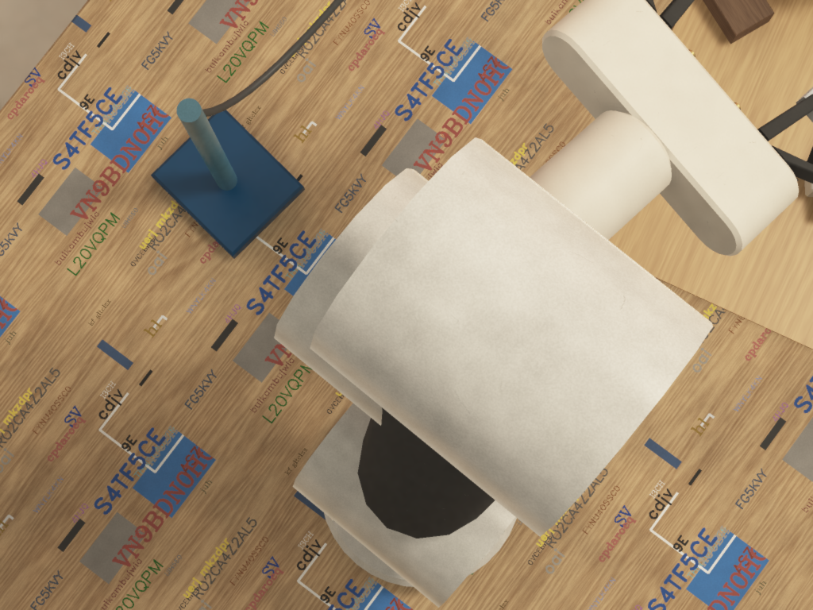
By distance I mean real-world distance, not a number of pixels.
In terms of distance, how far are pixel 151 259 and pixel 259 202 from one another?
8.5cm

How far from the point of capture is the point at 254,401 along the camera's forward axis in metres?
1.215

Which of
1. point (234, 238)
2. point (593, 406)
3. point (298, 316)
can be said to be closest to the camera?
point (593, 406)

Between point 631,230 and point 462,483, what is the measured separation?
0.490m

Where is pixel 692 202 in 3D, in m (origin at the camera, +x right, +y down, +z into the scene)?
(0.139, -0.049, 0.862)

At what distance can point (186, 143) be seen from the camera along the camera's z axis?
1223mm

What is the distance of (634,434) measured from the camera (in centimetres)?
121.0

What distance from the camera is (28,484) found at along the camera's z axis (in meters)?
1.209

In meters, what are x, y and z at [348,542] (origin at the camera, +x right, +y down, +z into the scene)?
(-0.038, 0.156, 1.167)

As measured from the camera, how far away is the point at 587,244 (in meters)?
0.636

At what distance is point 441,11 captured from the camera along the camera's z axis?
124.9 centimetres

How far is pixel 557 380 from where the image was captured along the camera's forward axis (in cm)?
61.1

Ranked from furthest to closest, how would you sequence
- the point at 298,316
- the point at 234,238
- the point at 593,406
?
the point at 234,238
the point at 298,316
the point at 593,406

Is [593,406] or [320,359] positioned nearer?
[593,406]

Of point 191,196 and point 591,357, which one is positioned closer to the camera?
point 591,357

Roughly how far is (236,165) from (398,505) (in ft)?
1.275

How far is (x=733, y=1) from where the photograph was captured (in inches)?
48.18

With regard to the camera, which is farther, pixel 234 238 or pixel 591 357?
pixel 234 238

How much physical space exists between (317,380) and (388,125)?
184 millimetres

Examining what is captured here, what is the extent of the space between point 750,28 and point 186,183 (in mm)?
403

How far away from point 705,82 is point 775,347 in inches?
15.57

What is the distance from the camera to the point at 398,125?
48.77 inches

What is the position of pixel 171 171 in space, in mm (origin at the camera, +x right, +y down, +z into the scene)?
(-162, -92, 1221)
